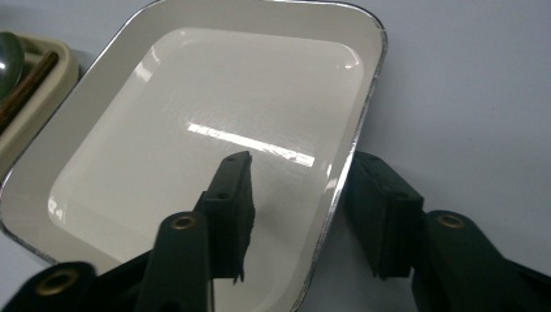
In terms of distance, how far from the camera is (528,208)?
0.097m

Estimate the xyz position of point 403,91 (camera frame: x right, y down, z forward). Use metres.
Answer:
(0.059, -0.029, 0.129)

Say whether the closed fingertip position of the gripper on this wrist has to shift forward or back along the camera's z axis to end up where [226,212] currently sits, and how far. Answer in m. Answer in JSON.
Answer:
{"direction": "back", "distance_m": 0.043}

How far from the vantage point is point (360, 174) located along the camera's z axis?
8.4 centimetres

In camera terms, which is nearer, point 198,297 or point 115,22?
point 198,297

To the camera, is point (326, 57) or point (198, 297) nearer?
point (198, 297)

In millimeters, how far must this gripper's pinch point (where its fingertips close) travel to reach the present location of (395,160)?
41

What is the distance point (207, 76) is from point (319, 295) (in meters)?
0.126

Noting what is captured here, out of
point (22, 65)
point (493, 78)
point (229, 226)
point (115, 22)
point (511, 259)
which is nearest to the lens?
point (229, 226)

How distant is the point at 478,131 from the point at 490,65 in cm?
3.6

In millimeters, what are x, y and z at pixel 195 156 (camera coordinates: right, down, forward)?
(-39, 0, 138)

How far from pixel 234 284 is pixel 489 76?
13.8 cm

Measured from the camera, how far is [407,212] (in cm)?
6.7

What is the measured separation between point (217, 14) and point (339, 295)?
0.163 m

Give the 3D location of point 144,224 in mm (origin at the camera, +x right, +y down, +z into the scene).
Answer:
(-58, 31, 126)

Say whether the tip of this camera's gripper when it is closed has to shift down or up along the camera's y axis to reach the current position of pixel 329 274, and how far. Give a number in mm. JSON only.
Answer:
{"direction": "down", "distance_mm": 37}

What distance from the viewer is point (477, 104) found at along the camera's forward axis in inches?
4.65

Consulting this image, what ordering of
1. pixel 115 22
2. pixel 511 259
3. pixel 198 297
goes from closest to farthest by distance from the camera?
pixel 198 297 < pixel 511 259 < pixel 115 22

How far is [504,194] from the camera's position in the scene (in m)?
0.100

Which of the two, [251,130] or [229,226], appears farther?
[251,130]

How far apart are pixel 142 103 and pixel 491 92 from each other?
0.175m

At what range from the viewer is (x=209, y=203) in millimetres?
69

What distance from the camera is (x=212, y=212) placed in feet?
0.228

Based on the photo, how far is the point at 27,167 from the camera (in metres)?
0.138

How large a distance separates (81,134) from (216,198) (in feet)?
0.428

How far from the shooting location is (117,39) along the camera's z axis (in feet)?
0.553

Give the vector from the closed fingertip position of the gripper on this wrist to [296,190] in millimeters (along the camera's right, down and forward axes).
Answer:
(0, 8, 4)
